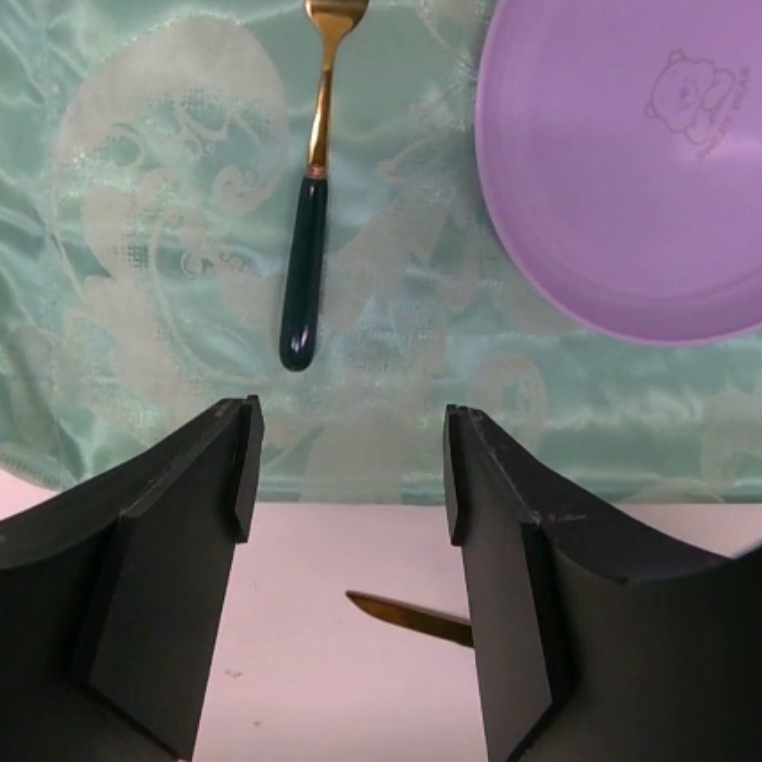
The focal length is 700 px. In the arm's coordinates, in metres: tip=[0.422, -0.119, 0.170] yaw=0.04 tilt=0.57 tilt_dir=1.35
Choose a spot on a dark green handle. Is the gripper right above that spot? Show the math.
Dark green handle: at (307, 259)
Going straight down, the gripper lands at: (304, 265)
Gap right in the image ≈ 0.001 m
Gap up in the image ≈ 0.003 m
Image right, in the arm's axes = (cos(yaw), sin(yaw)) = (cos(0.04), sin(0.04)) = (0.999, 0.040)
Image up, in the arm's axes = (-sin(yaw), cos(yaw)) = (-0.040, 0.999)
Move = gap right × image right + gap up × image up = 0.001 × (0.999, 0.040) + 0.003 × (-0.040, 0.999) = (0.001, 0.003) m
New position = tip + move = (0.422, -0.119) + (0.001, 0.003) = (0.423, -0.116) m
Length of the move = √(0.001² + 0.003²) = 0.003 m
Lined up (within 0.02 m)? 0.003 < 0.02, so yes
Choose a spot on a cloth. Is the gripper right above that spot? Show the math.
Cloth: at (139, 45)
Going straight down, the gripper lands at: (304, 265)
Gap right in the image ≈ -0.058 m
Gap up in the image ≈ 0.082 m
Image right, in the arm's axes = (cos(yaw), sin(yaw)) = (cos(0.04), sin(0.04)) = (0.999, 0.040)
Image up, in the arm's axes = (-sin(yaw), cos(yaw)) = (-0.040, 0.999)
Move = gap right × image right + gap up × image up = -0.058 × (0.999, 0.040) + 0.082 × (-0.040, 0.999) = (-0.061, 0.080) m
New position = tip + move = (0.422, -0.119) + (-0.061, 0.080) = (0.361, -0.039) m
Length of the move = √((-0.061)² + 0.080²) = 0.101 m
Lined up (within 0.02 m)? 0.101 ≥ 0.02, so no
